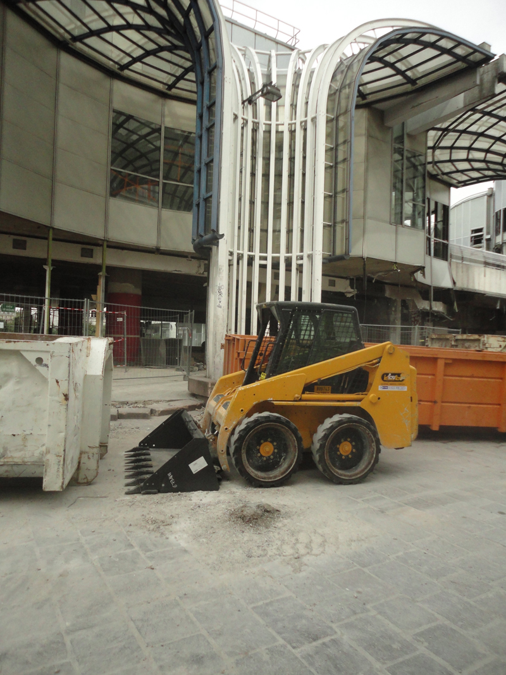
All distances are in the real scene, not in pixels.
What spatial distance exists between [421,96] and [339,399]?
15.2 meters

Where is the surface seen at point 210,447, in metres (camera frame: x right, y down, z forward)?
(-0.53, 1.39, 6.02)

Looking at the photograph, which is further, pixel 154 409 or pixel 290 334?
pixel 154 409

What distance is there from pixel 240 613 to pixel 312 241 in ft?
38.5

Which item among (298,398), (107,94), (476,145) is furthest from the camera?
(476,145)

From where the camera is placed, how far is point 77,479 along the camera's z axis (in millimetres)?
5051

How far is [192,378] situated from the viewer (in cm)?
1159

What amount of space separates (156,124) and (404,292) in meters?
13.2

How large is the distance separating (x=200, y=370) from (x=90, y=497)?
12221 millimetres

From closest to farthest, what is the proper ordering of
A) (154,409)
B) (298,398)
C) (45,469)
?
(45,469), (298,398), (154,409)

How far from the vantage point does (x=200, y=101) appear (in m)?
13.6

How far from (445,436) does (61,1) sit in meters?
15.0

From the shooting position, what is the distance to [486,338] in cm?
1033

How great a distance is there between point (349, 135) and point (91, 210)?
8.79m

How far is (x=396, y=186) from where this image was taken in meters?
19.5

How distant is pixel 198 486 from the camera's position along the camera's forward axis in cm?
511

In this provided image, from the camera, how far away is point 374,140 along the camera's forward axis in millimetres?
18531

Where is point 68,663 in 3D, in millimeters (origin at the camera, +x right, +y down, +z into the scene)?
(-947, 1677, 2449)

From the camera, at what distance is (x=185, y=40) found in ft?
44.4

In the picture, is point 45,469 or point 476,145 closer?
point 45,469

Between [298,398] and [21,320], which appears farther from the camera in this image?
[21,320]

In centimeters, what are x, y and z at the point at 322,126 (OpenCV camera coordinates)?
(197, -595, 1347)

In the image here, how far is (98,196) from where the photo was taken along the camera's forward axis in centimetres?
1634
